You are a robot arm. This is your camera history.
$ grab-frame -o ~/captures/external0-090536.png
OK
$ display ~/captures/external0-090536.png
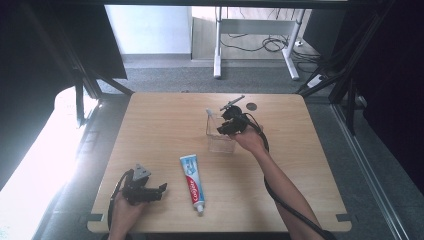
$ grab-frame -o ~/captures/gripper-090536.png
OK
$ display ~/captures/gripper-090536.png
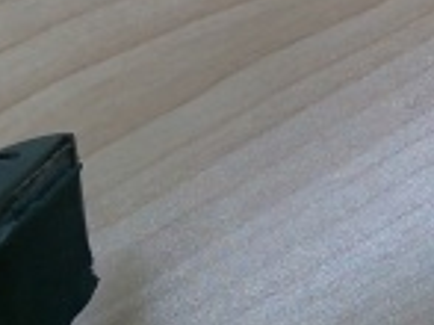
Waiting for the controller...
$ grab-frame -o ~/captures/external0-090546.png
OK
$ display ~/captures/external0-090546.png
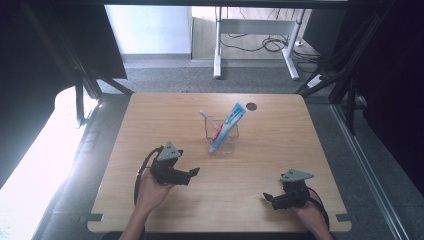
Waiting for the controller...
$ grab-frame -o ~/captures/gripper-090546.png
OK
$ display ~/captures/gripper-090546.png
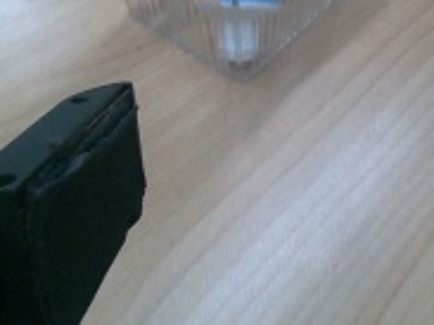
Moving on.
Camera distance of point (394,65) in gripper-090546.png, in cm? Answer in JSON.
{"answer_cm": 24}

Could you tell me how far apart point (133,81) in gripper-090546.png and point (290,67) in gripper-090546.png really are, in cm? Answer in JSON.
{"answer_cm": 7}

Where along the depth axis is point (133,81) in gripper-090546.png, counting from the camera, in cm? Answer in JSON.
{"answer_cm": 25}

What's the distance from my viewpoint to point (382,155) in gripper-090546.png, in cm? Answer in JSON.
{"answer_cm": 22}

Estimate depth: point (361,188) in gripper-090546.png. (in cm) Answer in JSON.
{"answer_cm": 21}

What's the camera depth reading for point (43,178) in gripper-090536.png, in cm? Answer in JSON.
{"answer_cm": 9}

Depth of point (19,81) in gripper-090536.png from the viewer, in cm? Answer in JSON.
{"answer_cm": 14}

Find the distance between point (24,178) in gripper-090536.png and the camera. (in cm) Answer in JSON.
{"answer_cm": 9}

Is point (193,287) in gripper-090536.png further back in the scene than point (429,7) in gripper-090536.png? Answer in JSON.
{"answer": false}

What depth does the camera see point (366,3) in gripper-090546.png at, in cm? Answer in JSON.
{"answer_cm": 27}

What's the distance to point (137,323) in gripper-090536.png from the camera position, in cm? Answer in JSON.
{"answer_cm": 12}

